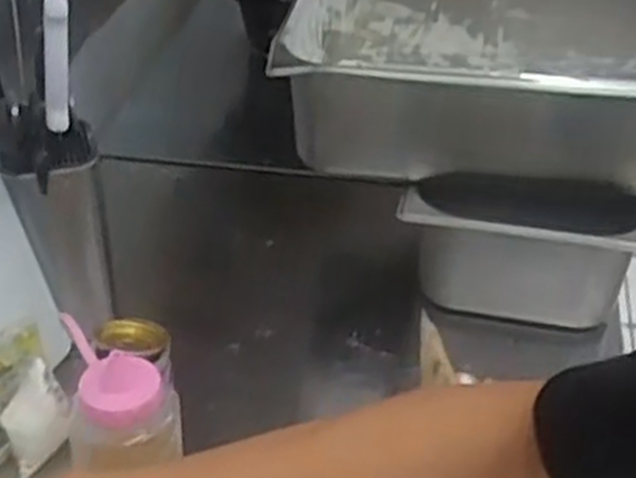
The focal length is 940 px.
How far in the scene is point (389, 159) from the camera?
983 mm

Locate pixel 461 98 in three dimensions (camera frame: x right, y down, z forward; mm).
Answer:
(140, -138, 936)

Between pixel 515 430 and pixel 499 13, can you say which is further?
pixel 499 13

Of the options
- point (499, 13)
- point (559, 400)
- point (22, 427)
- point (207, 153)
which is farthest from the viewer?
point (207, 153)

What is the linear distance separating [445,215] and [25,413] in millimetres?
458

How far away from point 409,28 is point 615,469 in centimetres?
87.1

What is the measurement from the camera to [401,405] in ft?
1.512

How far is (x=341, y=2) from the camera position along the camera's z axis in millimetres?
1222

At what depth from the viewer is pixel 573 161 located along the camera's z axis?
975 mm

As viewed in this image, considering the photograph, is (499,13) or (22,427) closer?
(22,427)

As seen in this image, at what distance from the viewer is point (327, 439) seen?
0.459 meters

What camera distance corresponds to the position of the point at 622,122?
0.928m

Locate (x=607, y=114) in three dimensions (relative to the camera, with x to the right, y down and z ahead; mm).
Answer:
(277, -120, 923)

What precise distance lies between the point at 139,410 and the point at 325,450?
23.7 centimetres

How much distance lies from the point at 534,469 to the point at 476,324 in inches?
23.77

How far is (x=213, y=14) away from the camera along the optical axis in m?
1.668

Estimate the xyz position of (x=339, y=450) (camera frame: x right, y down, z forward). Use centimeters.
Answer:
(1.0, 10.3, 45.6)

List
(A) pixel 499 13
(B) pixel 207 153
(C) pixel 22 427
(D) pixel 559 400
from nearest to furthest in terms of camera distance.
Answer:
(D) pixel 559 400
(C) pixel 22 427
(A) pixel 499 13
(B) pixel 207 153

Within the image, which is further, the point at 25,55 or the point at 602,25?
the point at 602,25

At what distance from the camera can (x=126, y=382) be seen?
663mm

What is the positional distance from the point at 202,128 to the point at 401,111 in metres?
0.663

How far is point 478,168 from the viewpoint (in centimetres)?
99.6

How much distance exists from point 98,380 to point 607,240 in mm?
542
